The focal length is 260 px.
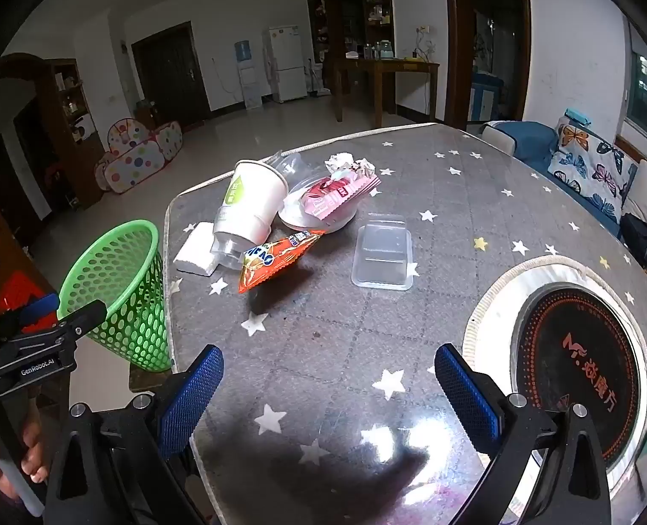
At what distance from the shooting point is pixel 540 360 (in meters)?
0.17

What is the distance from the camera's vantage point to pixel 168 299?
0.861ft

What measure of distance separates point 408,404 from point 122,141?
4270 millimetres

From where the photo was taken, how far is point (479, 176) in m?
0.39

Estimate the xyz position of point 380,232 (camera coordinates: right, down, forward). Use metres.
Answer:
(0.058, -0.031, 0.262)

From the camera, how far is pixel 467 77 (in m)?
1.84

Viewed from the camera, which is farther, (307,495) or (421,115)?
(421,115)

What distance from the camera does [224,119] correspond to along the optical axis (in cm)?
358.3

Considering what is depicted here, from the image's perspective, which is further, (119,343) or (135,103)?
(135,103)

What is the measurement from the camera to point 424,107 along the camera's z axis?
240.8 centimetres

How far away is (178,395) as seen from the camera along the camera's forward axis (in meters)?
0.07

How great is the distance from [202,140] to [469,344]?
3.60 m

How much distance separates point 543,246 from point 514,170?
0.24m

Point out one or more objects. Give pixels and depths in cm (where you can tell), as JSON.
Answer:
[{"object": "white folded tissue", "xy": [196, 250], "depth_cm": 27.5}, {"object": "table", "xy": [328, 324], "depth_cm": 22.4}, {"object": "white paper cup", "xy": [251, 201], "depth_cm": 25.6}, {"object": "orange snack bag", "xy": [277, 256], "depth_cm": 20.4}, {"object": "clear plastic cup", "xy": [230, 248]}, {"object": "clear plastic tray", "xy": [383, 252]}]

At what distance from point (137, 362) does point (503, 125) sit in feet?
5.89

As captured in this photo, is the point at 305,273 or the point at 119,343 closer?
the point at 305,273

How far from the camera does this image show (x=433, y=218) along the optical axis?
1.022ft

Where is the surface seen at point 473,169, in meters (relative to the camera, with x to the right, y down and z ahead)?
(0.276, -0.176, 0.405)
